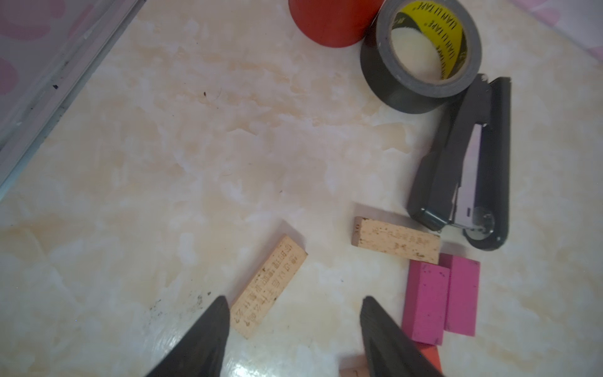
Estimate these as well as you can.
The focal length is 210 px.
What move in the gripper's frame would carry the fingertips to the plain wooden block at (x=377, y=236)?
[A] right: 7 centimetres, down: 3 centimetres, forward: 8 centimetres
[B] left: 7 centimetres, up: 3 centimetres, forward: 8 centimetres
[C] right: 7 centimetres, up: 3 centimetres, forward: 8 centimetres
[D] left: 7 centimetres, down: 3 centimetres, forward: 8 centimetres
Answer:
A
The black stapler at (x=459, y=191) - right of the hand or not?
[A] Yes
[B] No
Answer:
A
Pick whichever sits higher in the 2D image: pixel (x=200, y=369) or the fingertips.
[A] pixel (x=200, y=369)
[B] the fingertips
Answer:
B
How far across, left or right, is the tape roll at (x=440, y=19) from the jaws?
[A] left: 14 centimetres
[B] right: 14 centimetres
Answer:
B
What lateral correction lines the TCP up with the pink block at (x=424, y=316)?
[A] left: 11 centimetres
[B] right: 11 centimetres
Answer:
B
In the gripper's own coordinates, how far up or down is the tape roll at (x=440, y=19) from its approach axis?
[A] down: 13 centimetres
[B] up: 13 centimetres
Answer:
B
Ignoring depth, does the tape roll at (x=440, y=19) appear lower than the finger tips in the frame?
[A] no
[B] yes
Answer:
A
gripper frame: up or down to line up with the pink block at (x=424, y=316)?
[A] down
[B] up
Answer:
A
